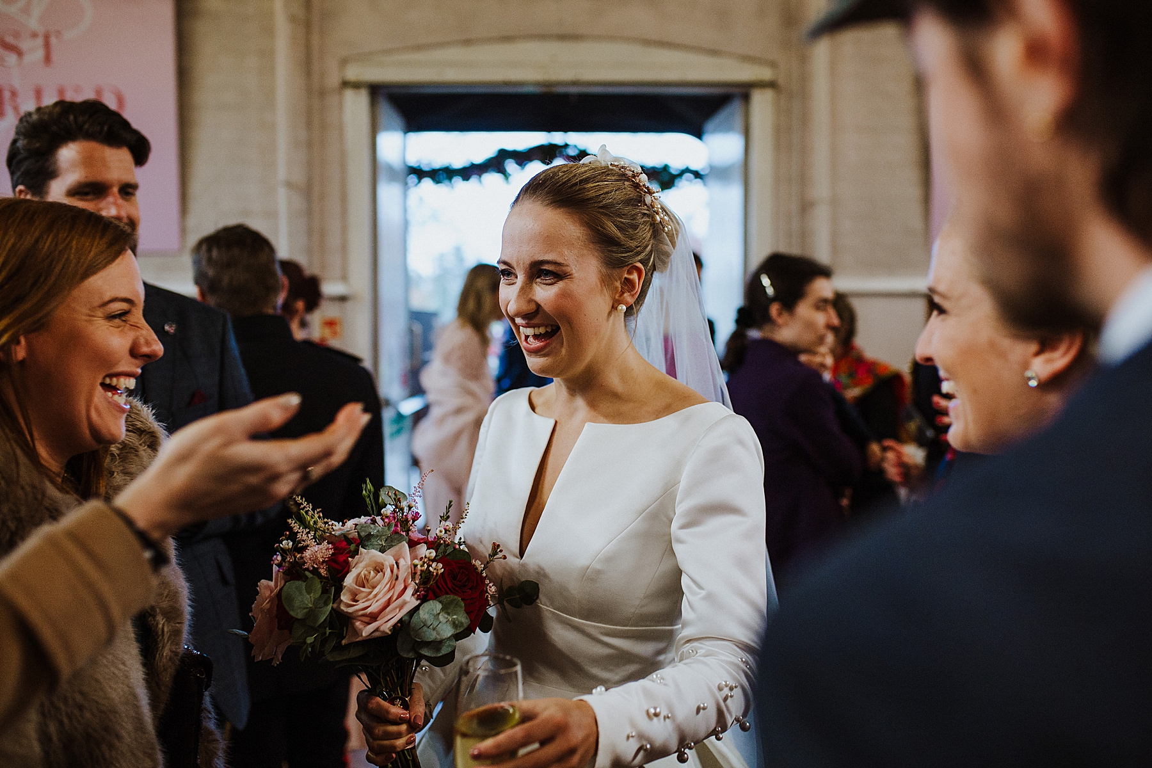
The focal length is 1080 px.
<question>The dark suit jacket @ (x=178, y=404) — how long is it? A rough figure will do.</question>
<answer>73 cm</answer>
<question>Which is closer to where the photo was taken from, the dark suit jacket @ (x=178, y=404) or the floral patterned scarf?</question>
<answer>the dark suit jacket</answer>
